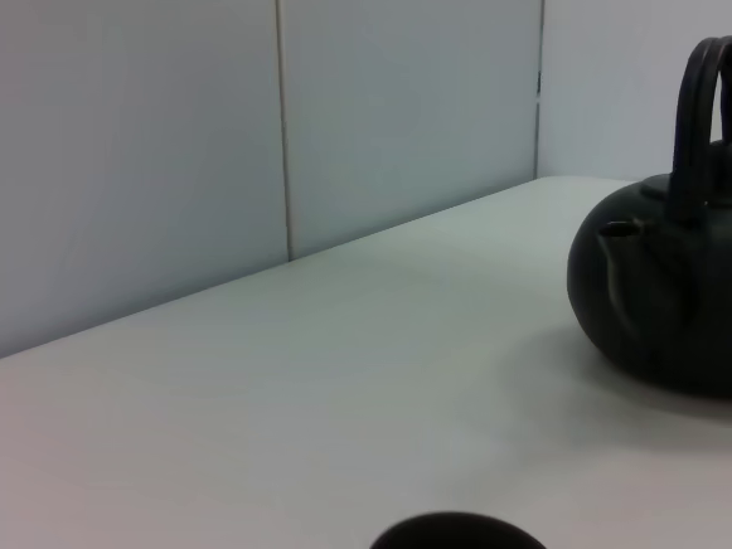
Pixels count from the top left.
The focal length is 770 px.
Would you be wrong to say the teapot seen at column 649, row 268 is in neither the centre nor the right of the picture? Yes.
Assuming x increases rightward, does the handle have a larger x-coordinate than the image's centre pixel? Yes.
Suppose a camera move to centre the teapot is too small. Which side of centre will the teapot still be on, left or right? Right.
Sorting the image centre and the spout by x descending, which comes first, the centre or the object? The object.
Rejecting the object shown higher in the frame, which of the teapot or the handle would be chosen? The teapot.
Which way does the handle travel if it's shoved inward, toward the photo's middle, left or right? Left.
